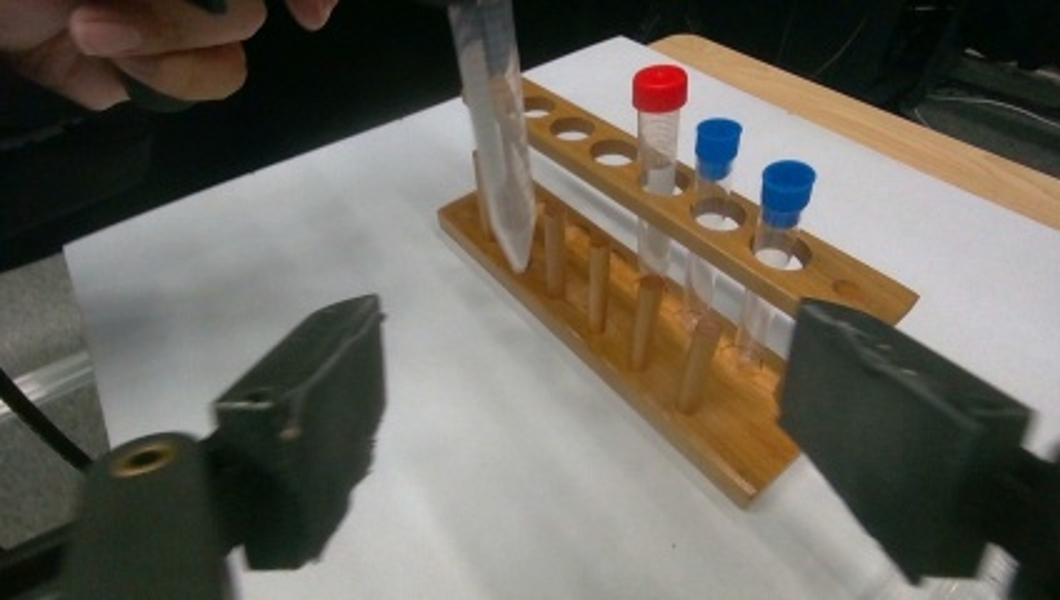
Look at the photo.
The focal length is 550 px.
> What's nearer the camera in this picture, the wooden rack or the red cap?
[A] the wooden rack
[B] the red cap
B
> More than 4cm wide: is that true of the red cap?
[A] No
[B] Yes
A
